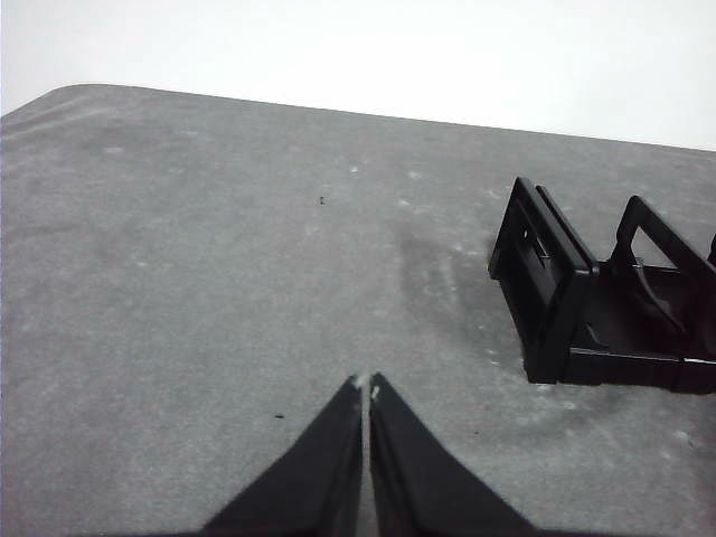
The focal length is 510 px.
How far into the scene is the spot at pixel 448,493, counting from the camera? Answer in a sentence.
I'd say 7.4cm.

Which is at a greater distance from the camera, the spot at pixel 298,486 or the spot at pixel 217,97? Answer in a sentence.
It's the spot at pixel 217,97.

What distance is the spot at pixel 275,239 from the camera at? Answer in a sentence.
The depth is 39.9cm.

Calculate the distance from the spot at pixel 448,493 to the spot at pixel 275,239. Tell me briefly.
~34.0cm

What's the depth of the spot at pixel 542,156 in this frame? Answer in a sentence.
That's 64.0cm.

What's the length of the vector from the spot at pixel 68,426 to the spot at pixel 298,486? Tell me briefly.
21.1cm or so.

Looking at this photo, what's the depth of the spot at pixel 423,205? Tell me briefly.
Estimated at 48.4cm.

